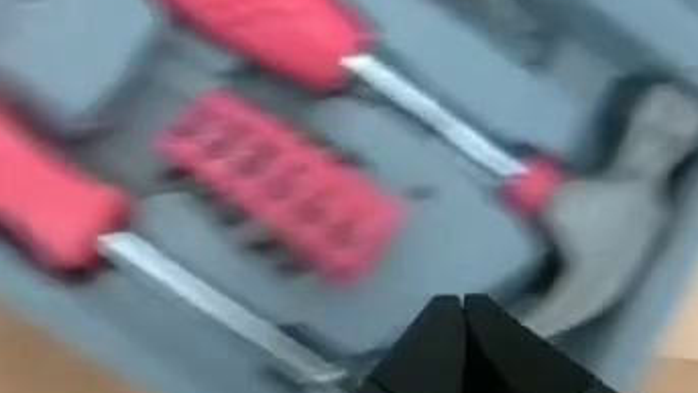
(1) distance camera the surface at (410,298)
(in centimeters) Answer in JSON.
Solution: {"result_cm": 12.3}
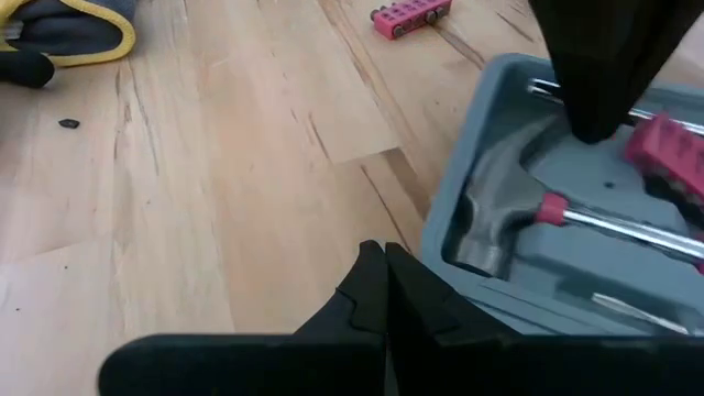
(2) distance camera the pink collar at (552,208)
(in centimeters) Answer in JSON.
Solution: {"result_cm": 12.2}
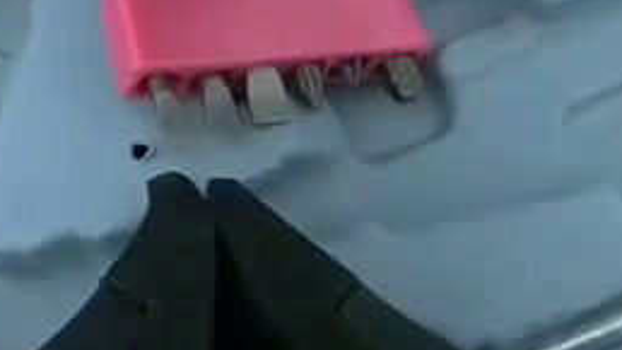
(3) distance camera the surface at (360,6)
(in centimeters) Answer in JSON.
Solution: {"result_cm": 12.8}
